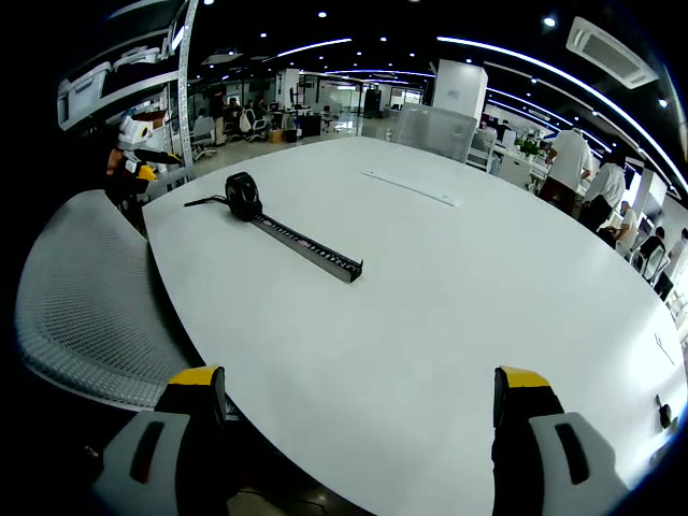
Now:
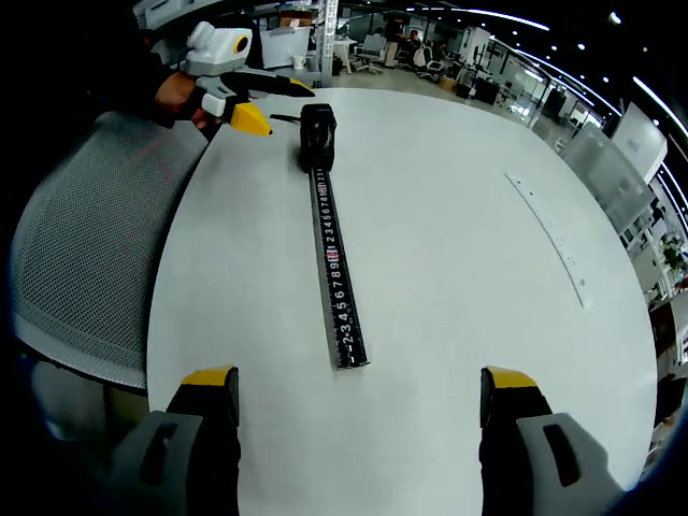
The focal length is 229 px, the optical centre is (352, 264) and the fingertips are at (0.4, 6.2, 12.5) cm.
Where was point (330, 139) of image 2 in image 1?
[256, 193]
